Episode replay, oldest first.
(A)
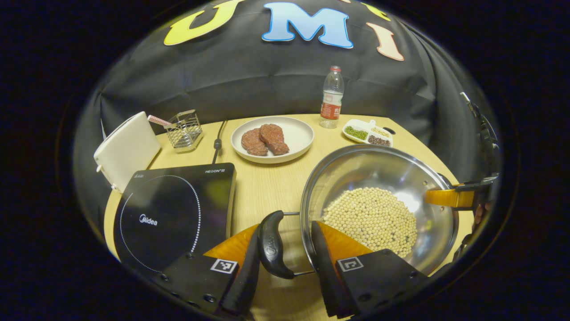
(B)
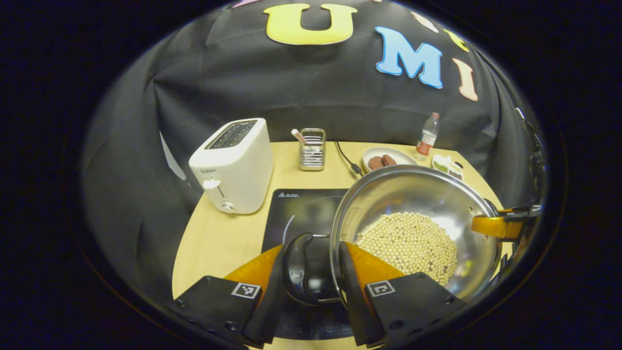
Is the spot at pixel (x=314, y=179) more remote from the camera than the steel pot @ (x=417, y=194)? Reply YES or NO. YES
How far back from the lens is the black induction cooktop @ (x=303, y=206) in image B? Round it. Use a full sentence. The black induction cooktop @ (x=303, y=206) in image B is at a depth of 12 inches.
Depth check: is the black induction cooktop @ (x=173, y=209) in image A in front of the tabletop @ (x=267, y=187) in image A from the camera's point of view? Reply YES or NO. YES
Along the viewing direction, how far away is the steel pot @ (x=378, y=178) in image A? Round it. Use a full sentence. From the lens, the steel pot @ (x=378, y=178) in image A is about 9 inches away.
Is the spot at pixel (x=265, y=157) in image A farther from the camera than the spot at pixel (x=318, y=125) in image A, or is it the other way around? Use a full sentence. As for the spot at pixel (x=265, y=157) in image A and the spot at pixel (x=318, y=125) in image A, the farther away is the spot at pixel (x=318, y=125) in image A.
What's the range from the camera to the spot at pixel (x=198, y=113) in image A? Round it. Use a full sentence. The depth of the spot at pixel (x=198, y=113) in image A is 19 inches.
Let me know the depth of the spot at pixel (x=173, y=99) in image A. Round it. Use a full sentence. The distance between the lens and the spot at pixel (x=173, y=99) in image A is 15 inches.
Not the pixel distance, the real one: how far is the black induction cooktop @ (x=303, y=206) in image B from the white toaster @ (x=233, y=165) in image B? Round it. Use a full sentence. As the crow flies, the black induction cooktop @ (x=303, y=206) in image B to the white toaster @ (x=233, y=165) in image B is 7 inches.
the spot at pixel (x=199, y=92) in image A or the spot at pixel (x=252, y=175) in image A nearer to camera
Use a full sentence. Between the spot at pixel (x=199, y=92) in image A and the spot at pixel (x=252, y=175) in image A, the lens is nearest to the spot at pixel (x=252, y=175) in image A.
